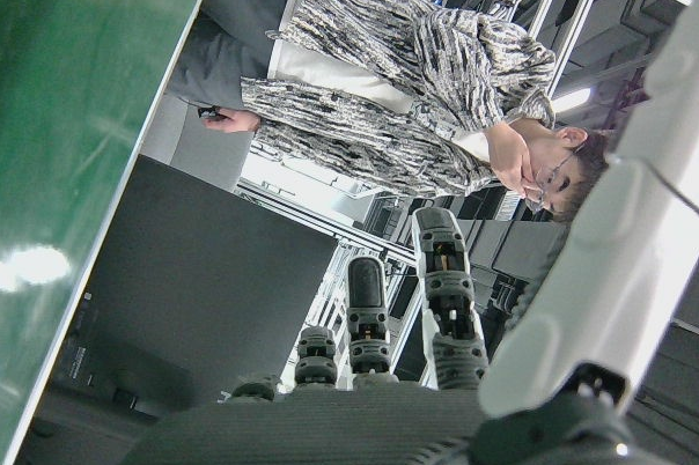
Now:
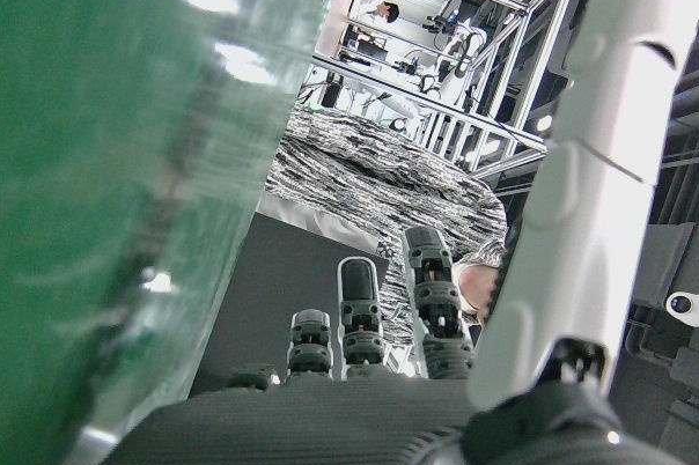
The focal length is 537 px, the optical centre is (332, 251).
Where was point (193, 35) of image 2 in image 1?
out of view
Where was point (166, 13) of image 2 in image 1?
out of view
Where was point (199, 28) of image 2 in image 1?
out of view
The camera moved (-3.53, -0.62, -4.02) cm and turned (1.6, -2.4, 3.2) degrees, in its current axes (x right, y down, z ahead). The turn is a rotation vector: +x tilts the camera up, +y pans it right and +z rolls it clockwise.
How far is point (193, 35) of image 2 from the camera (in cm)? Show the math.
Same point in image 1: out of view, so can't triangulate
Depth by eye ≈ 9.9 cm
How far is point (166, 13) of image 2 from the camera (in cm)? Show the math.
Same point in image 1: out of view, so can't triangulate
Depth by eye ≈ 9.1 cm
